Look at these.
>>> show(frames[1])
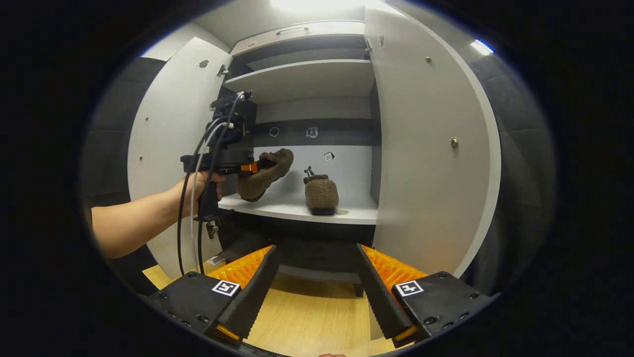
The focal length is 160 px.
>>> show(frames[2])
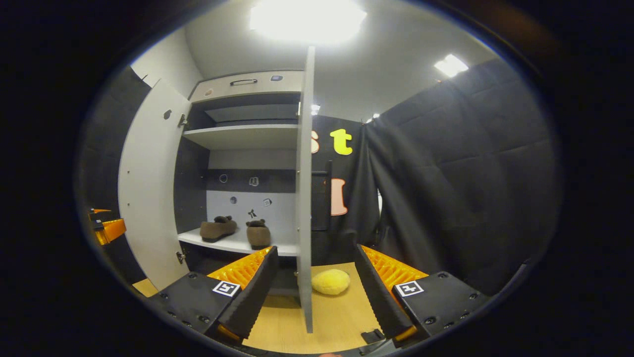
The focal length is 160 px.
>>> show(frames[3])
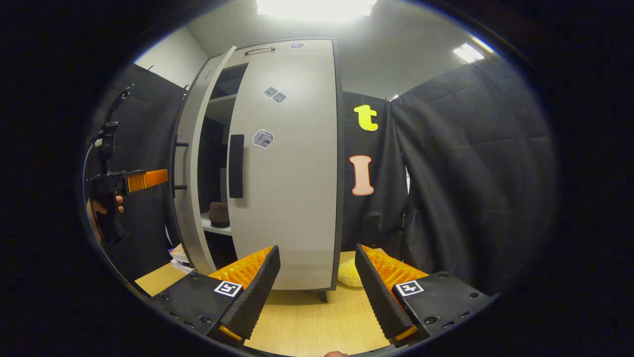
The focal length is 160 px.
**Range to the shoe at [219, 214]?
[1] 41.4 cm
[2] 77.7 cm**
1

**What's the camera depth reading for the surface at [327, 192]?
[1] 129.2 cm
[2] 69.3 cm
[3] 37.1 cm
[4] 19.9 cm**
3

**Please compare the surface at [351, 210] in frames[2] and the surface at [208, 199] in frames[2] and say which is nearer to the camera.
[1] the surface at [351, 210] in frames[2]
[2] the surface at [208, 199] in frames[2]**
2

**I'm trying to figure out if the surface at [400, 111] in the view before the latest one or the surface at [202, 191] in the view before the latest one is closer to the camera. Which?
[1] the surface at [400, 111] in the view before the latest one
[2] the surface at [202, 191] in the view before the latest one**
2

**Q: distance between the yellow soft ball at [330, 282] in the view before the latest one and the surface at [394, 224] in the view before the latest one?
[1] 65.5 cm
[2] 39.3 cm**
1

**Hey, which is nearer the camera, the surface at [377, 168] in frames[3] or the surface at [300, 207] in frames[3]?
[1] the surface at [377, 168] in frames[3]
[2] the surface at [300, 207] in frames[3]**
2

